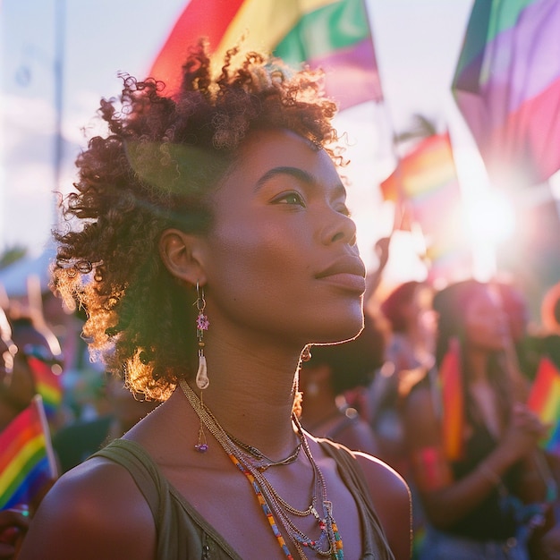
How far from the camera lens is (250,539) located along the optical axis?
200 cm

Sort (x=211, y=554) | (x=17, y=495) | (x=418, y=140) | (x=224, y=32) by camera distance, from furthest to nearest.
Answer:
1. (x=418, y=140)
2. (x=224, y=32)
3. (x=17, y=495)
4. (x=211, y=554)

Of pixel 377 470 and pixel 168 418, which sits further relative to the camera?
pixel 377 470

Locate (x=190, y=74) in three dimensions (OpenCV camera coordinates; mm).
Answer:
(-293, -668, 2492)

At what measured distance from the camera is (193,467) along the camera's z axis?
207 centimetres

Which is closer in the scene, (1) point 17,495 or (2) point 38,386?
(1) point 17,495

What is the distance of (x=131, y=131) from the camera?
239 centimetres

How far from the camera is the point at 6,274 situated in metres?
11.2

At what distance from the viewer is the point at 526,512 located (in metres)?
4.18

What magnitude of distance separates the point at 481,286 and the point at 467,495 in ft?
4.51

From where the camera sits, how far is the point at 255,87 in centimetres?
244

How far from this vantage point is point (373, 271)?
494 cm

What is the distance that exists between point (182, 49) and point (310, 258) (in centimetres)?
185

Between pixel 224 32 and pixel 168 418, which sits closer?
pixel 168 418

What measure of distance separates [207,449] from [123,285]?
0.58m

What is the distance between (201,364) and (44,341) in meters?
3.69

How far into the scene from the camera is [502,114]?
3834 mm

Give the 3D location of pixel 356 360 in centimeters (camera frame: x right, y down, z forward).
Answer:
(45, 47, 452)

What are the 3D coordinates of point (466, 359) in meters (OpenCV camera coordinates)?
(1.15, 0.49, 4.71)

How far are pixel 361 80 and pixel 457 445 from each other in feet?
7.17

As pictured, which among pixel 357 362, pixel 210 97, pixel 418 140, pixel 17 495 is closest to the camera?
pixel 210 97

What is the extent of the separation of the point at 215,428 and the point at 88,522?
515mm

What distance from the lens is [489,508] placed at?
162 inches
